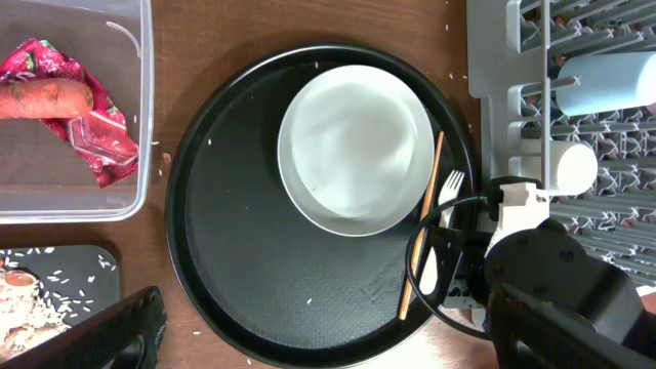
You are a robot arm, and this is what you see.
gripper tip distance to the shallow black tray at [88, 272]: 31 centimeters
TCP vertical move in camera frame for the carrot at [42, 97]: Up
the red wrapper at [103, 144] distance to camera: 29 centimeters
the carrot at [42, 97] ahead of fingertips along the tool axis: 20 centimeters
L/R of the red wrapper at [103, 144] w.r.t. gripper: Left
side shift to align with the carrot at [42, 97]: Left 23 centimeters
